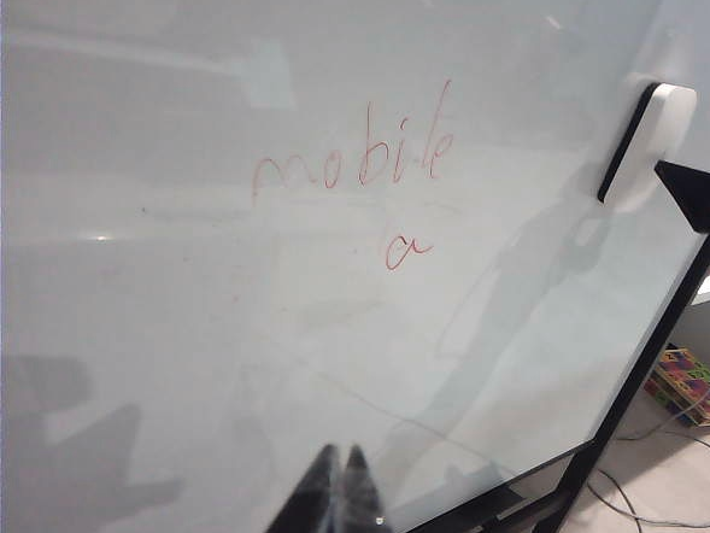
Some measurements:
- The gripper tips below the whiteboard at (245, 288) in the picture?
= yes
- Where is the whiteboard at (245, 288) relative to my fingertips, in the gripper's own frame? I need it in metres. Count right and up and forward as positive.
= -0.095, -0.124, 0.244
